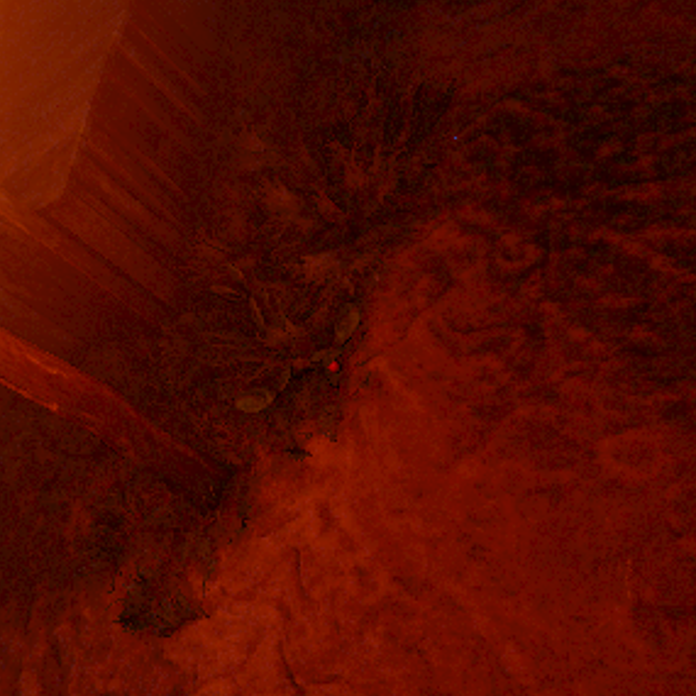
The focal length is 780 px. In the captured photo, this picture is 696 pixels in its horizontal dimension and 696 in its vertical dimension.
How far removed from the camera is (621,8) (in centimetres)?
357

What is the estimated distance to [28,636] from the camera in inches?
145

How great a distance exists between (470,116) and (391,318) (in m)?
1.14

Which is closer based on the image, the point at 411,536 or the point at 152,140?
the point at 411,536

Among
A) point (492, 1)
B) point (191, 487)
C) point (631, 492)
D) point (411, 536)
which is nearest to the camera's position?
point (631, 492)

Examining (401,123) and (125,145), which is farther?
(125,145)

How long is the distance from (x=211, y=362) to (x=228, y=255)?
0.61 meters

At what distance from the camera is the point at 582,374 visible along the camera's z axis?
9.11ft

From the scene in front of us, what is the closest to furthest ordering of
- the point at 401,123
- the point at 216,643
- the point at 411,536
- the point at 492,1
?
the point at 411,536, the point at 216,643, the point at 401,123, the point at 492,1

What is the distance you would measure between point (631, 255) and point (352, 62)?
241 cm

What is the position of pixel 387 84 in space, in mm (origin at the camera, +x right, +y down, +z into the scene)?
(171, -1295, 3772)

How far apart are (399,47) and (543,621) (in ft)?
10.6

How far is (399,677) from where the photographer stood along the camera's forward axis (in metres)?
2.61

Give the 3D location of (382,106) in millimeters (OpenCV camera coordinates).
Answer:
(140, -1127, 3584)

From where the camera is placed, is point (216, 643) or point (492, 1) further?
point (492, 1)

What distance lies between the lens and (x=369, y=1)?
4909mm

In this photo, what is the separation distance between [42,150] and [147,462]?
210 centimetres

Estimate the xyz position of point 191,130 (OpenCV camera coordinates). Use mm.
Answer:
(-1076, -1485, 5098)

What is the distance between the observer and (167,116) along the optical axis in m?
4.82

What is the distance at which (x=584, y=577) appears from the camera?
246cm

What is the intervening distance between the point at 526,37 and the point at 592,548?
2515mm

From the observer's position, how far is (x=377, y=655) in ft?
8.78

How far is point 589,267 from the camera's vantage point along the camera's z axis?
2982 mm
